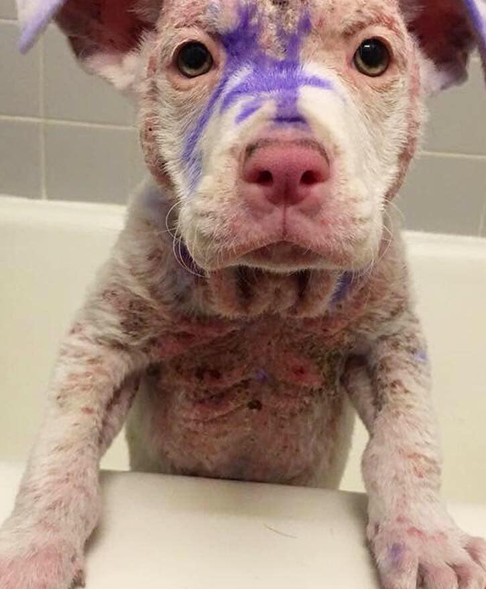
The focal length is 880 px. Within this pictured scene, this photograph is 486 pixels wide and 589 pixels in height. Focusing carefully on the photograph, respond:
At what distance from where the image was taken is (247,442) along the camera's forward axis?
86 cm

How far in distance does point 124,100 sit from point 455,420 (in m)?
0.73

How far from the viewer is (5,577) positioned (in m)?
0.59

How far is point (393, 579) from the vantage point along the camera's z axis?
0.60 meters

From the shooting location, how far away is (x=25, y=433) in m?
1.42

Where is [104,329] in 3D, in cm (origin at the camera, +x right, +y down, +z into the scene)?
(-12, 3, 77)

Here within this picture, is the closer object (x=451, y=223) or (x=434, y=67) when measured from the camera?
(x=434, y=67)

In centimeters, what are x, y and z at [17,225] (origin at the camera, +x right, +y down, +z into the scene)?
(-36, -11, 141)

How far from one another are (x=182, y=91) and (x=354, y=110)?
0.14 metres

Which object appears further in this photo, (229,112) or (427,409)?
(427,409)

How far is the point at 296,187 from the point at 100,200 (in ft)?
3.10

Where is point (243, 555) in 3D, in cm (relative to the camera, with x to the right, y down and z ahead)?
(0, 19, 64)

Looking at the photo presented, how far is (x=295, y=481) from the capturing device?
2.91 feet

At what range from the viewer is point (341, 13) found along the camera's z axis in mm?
649

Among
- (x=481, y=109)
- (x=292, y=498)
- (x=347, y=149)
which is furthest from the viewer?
(x=481, y=109)

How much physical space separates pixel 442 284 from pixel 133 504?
0.83m

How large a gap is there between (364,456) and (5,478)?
30 centimetres

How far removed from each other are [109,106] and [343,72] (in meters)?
0.82

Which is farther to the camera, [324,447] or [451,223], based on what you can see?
[451,223]

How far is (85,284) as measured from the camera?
4.61 feet

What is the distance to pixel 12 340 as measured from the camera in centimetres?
142

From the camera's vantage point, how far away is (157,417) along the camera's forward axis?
0.87 m

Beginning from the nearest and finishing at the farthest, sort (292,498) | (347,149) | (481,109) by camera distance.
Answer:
(347,149) → (292,498) → (481,109)
